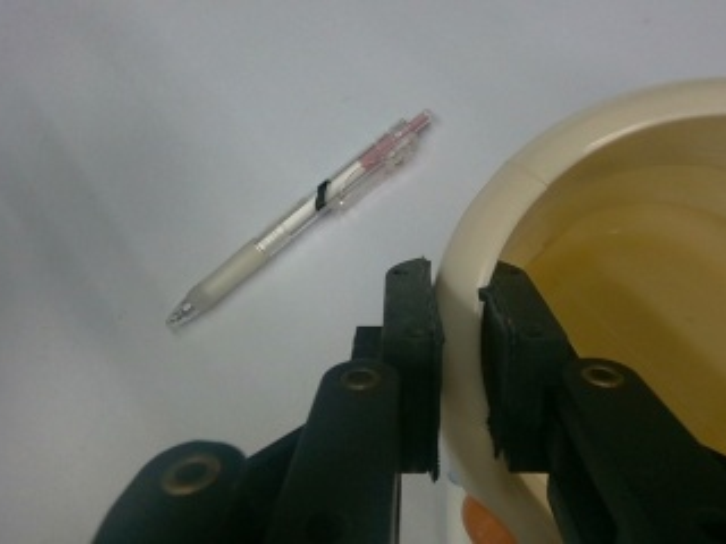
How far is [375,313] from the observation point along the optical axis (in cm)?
20.6

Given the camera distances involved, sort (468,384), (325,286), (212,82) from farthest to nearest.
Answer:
(212,82) → (325,286) → (468,384)

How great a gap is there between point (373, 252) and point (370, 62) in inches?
3.75

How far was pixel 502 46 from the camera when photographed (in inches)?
8.60

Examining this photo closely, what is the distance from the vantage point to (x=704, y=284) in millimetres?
142

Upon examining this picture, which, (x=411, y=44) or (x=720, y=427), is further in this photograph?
(x=411, y=44)

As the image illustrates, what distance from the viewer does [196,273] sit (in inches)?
9.31

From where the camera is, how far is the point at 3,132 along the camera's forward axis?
29.3 centimetres

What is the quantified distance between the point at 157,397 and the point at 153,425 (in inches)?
0.46

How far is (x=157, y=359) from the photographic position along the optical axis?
0.232 metres

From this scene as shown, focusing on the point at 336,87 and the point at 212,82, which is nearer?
the point at 336,87

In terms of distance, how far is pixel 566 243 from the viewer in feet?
0.494

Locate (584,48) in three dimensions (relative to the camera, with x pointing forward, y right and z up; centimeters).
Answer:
(20.7, 9.7, 9.8)

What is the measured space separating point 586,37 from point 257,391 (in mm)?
210

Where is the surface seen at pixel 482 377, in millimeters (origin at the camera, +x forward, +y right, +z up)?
(87, 22, -19)

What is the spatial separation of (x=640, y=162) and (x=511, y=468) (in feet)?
0.257

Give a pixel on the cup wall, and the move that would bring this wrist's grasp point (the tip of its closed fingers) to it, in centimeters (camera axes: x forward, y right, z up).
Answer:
(665, 284), offset (3.7, 7.7, 0.2)

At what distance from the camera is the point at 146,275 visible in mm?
244
